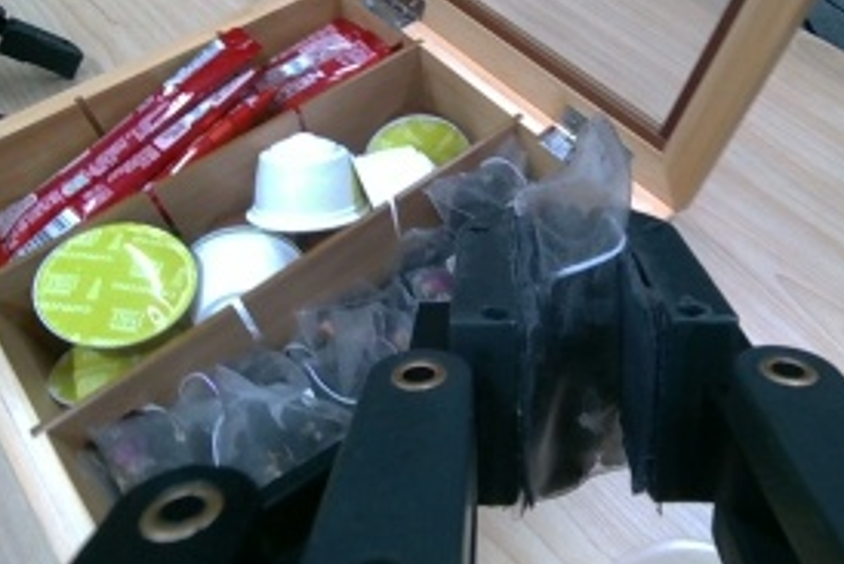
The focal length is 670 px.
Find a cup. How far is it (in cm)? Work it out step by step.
Location: (306, 186)
Edge pixels: (257, 183), (358, 183)
Span in pixels = 358 - 257 = 101 px
Actual span ≈ 4.1 cm
Depth = focal length × actual span / span in pixels = 670 × 4.1 / 101 = 27.2 cm
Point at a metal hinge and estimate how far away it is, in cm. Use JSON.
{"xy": [392, 4], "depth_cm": 34.0}
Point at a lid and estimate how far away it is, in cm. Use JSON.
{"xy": [592, 23], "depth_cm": 28.4}
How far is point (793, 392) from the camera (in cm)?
6.6
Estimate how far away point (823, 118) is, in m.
0.40
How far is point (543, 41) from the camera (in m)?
0.30
